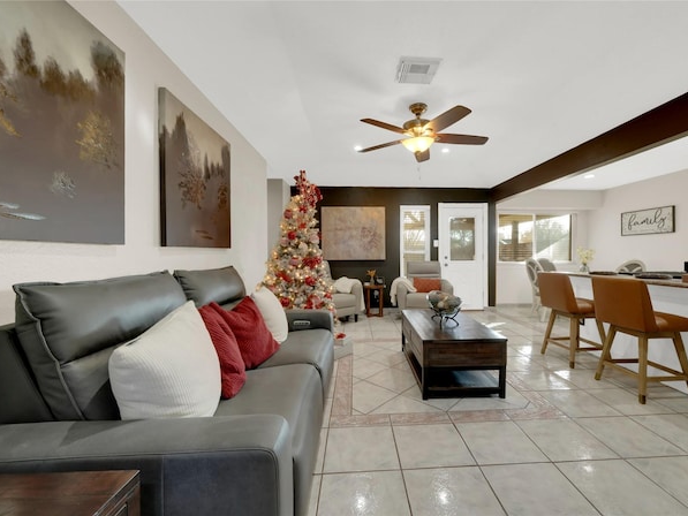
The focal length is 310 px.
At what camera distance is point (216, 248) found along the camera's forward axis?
271cm

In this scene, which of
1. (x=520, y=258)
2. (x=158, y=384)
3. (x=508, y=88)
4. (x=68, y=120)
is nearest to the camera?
(x=158, y=384)

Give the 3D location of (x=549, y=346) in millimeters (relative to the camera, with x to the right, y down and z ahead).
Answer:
(2494, 1070, 3780)

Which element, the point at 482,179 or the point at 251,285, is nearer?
the point at 251,285

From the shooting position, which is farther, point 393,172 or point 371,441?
point 393,172

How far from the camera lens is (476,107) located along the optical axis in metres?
3.03

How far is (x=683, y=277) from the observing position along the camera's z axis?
2570mm

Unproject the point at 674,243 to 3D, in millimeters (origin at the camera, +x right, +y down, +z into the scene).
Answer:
(5349, -233, 5009)

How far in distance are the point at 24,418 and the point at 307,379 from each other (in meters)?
1.06

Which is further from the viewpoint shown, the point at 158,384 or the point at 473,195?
the point at 473,195

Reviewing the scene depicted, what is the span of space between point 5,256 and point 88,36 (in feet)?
3.41

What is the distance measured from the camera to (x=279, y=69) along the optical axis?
7.66 ft

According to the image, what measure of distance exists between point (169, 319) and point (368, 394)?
1764 millimetres

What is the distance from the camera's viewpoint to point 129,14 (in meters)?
1.70

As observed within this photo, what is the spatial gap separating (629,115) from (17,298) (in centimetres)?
441

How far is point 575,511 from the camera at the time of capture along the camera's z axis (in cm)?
139

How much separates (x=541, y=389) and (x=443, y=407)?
0.94 m

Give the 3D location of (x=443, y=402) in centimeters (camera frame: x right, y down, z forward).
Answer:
(76, 111, 240)

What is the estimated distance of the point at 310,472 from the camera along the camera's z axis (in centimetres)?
129

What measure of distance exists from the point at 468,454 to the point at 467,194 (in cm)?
535

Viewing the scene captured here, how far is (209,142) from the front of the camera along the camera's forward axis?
2.53 metres

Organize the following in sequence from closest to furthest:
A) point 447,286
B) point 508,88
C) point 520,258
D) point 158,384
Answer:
point 158,384
point 508,88
point 447,286
point 520,258

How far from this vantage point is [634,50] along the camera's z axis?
6.89 feet
